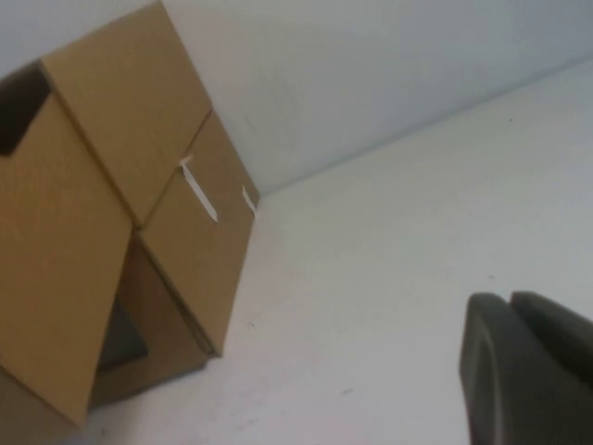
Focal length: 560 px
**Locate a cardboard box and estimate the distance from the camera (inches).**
(119, 120), 19.4 inches

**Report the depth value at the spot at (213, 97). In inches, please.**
Roughly 29.6 inches

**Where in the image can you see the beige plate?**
No beige plate visible

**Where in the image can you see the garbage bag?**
Not visible

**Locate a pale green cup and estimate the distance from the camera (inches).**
Not in view

